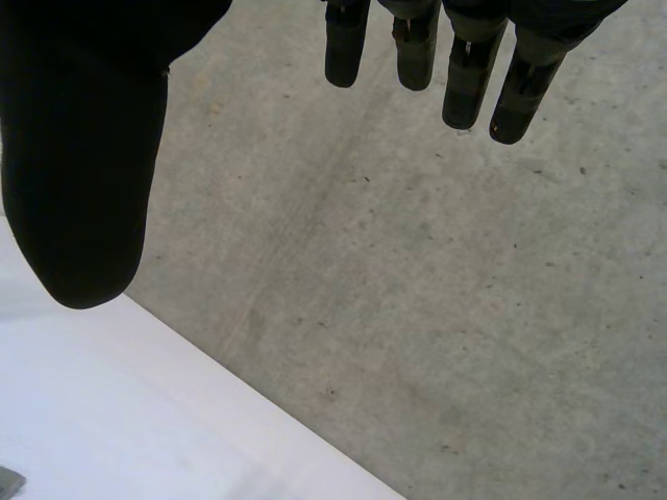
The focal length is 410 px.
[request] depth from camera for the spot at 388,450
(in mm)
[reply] roughly 681 millimeters
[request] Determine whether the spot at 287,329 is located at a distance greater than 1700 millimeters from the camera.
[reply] no
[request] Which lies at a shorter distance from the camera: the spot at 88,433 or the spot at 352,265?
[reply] the spot at 88,433
